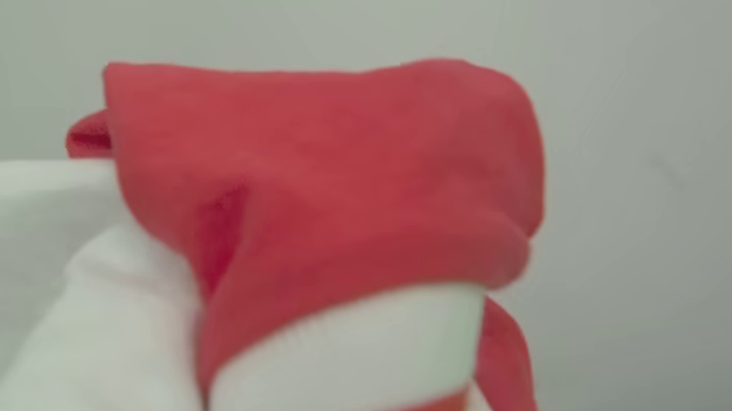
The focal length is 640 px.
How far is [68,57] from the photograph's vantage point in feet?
2.18

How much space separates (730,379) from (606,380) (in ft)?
0.34

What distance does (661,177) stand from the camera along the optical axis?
0.61 meters

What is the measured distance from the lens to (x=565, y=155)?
0.62m

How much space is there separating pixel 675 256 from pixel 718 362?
11.2 cm

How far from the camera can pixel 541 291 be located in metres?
0.66

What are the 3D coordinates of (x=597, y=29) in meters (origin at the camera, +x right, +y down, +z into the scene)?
(0.190, -0.150, 0.577)

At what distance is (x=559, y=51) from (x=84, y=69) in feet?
1.59

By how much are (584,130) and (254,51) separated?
31.4cm

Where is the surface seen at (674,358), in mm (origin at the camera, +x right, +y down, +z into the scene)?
(280, 142, 667)

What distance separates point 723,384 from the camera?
0.67 m

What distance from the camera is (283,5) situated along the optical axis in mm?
609

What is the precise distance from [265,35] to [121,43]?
16.5 centimetres

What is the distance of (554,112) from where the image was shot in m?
0.60

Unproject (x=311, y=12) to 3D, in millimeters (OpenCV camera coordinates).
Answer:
(-53, -187, 608)

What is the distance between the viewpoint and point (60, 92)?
2.231 feet

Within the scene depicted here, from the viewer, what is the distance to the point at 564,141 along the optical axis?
2.010 ft
